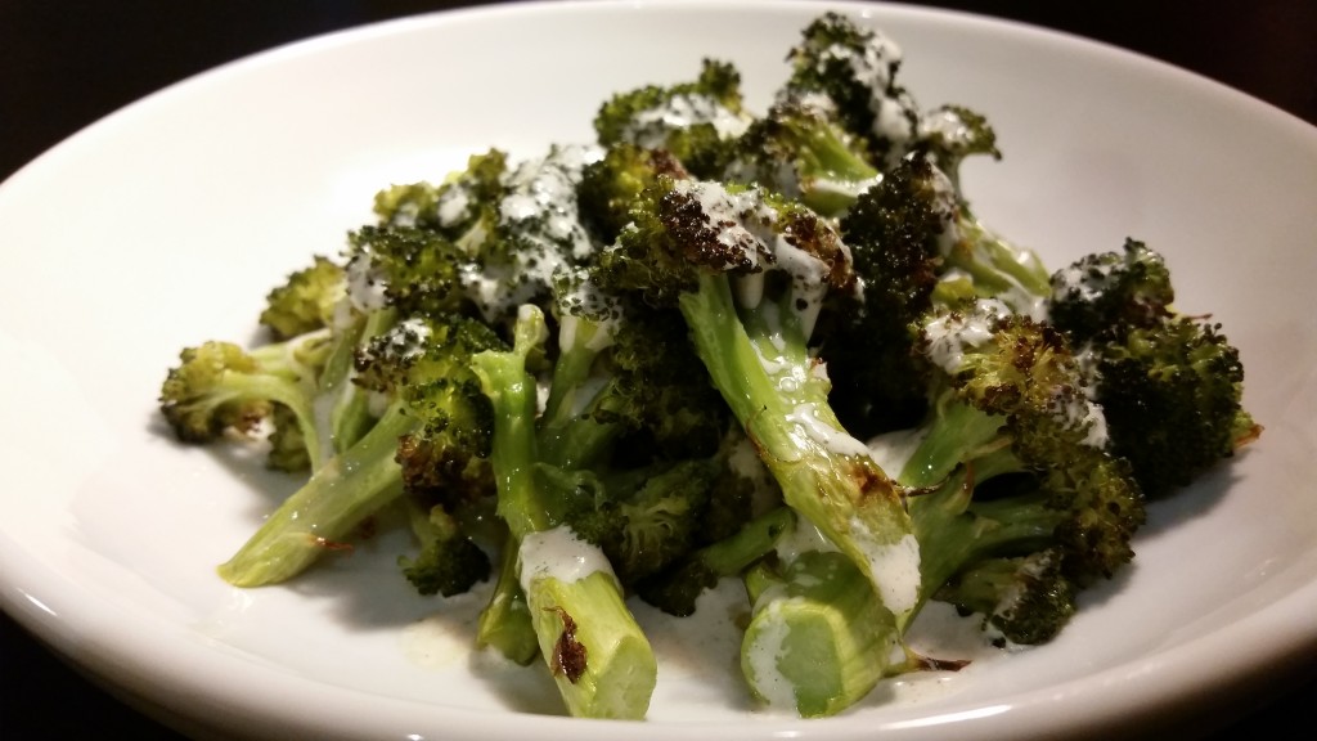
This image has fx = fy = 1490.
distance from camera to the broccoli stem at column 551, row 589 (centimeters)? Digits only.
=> 22.3
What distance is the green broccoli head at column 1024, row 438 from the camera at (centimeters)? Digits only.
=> 23.0
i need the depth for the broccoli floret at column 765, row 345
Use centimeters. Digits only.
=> 23.9
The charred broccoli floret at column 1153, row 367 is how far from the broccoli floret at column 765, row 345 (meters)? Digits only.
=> 0.066
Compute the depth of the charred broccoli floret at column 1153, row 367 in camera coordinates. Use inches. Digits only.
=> 9.8
